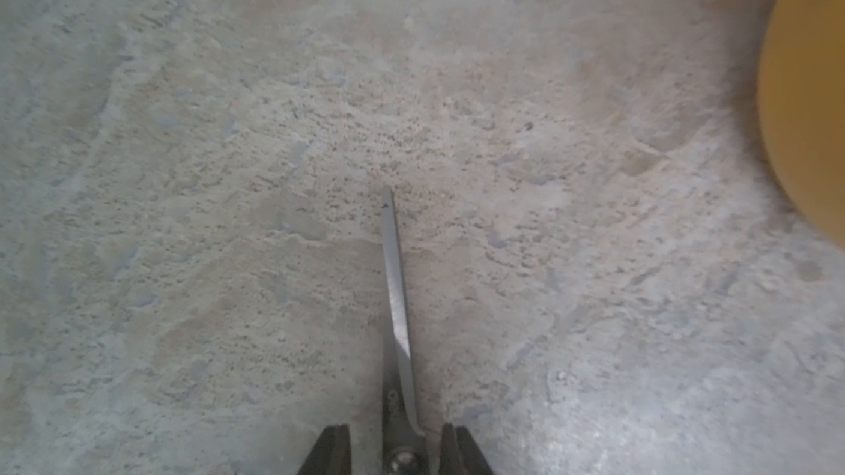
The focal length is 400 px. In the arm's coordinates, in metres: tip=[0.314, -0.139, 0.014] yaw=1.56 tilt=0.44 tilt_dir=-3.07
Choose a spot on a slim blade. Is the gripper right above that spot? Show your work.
Slim blade: at (394, 308)
Where the gripper would land: (403, 431)
Offset right in the image ≈ -0.002 m
Offset up in the image ≈ 0.027 m
Image right, in the arm's axes = (cos(yaw), sin(yaw)) = (cos(1.56), sin(1.56)) = (0.011, 1.000)
Image up, in the arm's axes = (-sin(yaw), cos(yaw)) = (-1.000, 0.011)
Move = offset right · image right + offset up · image up = -0.002 · (0.011, 1.000) + 0.027 · (-1.000, 0.011) = (-0.027, -0.002) m
New position = tip + move = (0.314, -0.139) + (-0.027, -0.002) = (0.287, -0.141) m
Distance to move = √((-0.027)² + (-0.002)²) = 0.027 m
Lined up (within 0.02 m)? 0.027 ≥ 0.02, so no
